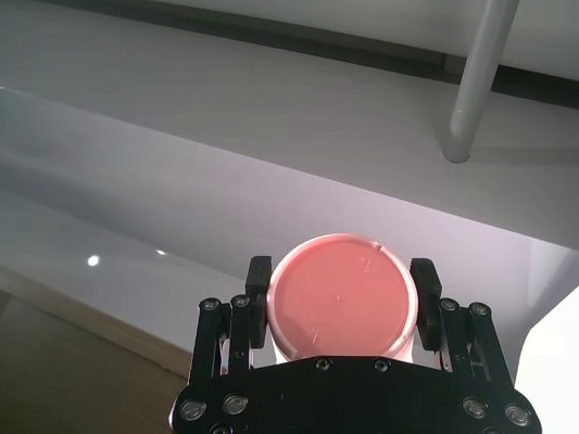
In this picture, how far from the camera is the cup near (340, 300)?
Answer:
Around 147 mm
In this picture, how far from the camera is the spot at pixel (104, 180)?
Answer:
Around 1128 mm
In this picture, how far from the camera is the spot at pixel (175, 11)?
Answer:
Around 1163 mm
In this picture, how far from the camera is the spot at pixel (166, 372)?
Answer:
Around 1057 mm
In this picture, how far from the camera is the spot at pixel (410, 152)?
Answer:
Around 781 mm
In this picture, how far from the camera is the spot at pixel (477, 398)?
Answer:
Around 106 mm
